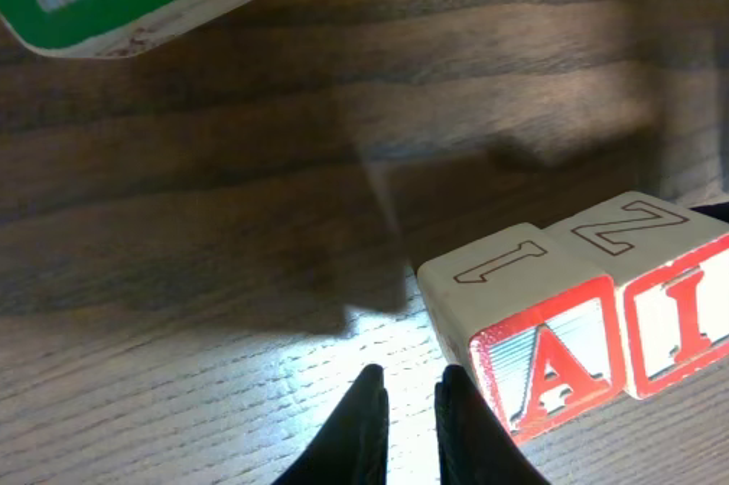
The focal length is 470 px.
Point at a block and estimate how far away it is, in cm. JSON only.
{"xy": [518, 299], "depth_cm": 8.5}
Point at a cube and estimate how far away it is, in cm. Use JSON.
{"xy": [83, 10], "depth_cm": 5.0}
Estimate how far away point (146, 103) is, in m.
0.081
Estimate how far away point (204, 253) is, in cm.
9.1
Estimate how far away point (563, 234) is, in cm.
10.5
